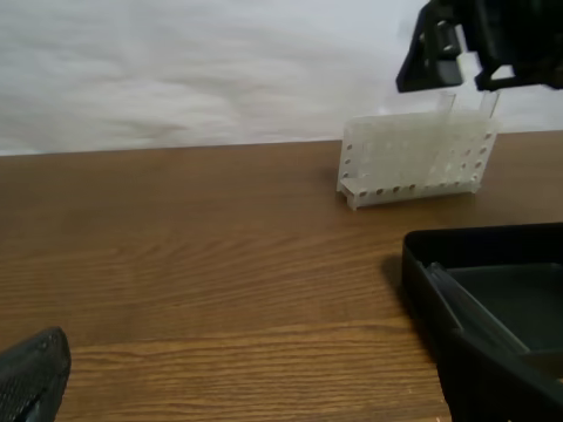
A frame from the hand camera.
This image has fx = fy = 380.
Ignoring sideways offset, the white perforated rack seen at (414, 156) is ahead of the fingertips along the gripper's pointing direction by 358 millimeters.
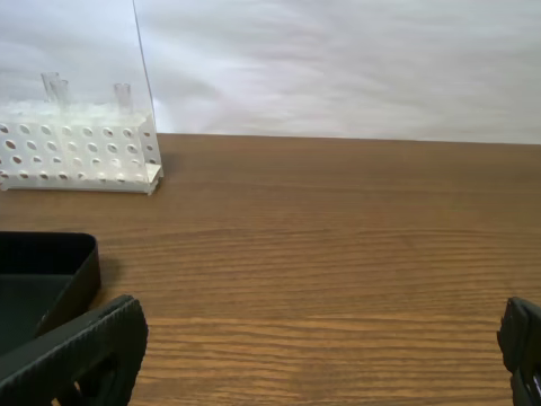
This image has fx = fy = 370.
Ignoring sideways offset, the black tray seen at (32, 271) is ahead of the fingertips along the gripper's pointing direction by 154 millimeters.
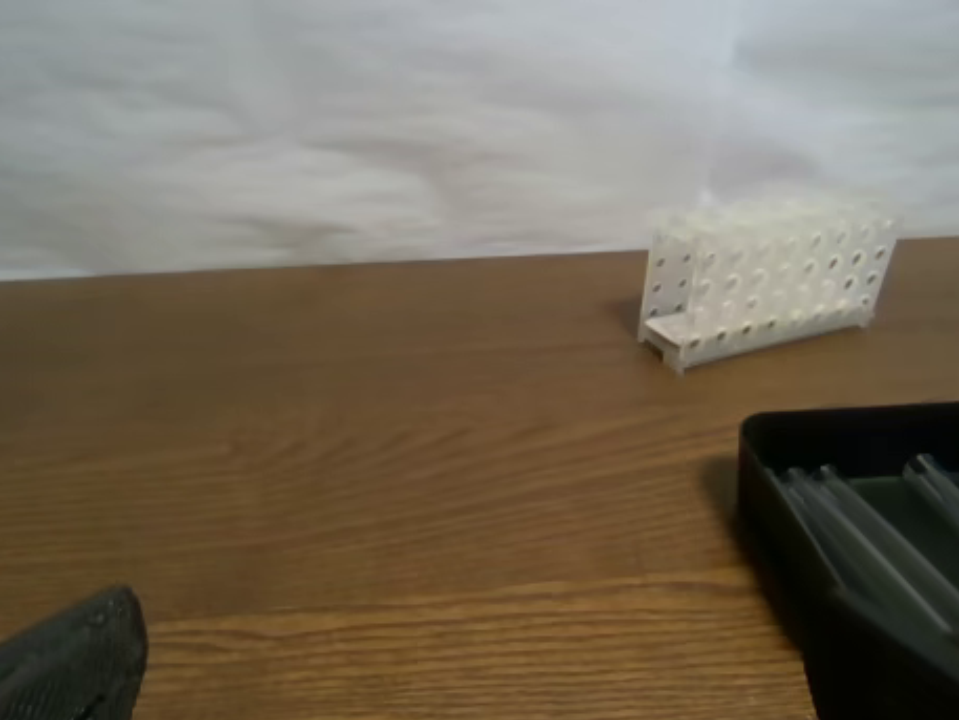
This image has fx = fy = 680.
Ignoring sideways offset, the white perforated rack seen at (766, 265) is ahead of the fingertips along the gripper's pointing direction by 359 millimeters.
